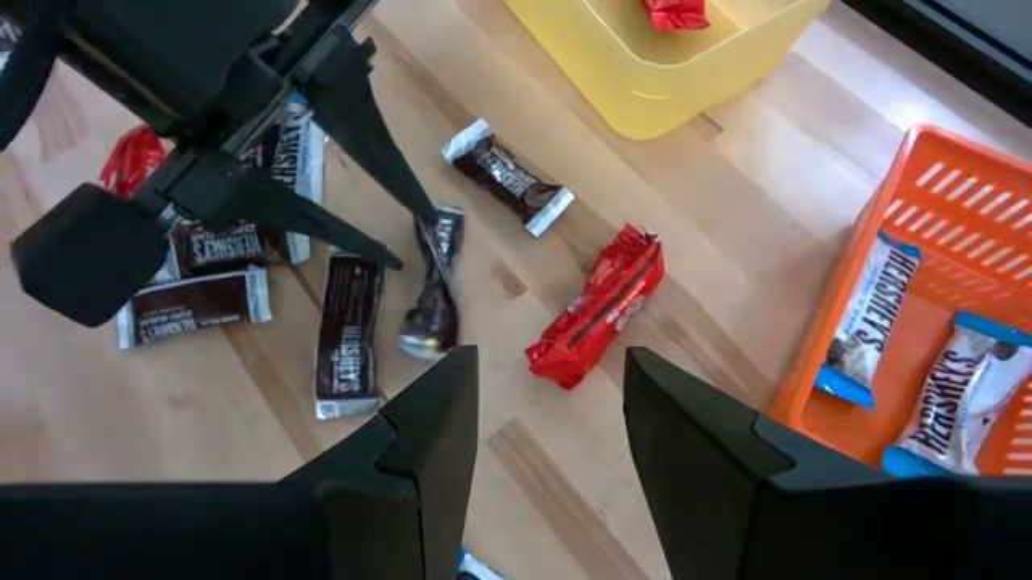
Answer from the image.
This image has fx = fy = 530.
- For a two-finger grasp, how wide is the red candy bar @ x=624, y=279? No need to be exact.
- 2cm
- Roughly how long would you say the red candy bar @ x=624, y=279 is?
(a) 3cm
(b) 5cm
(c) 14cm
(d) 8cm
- (d)
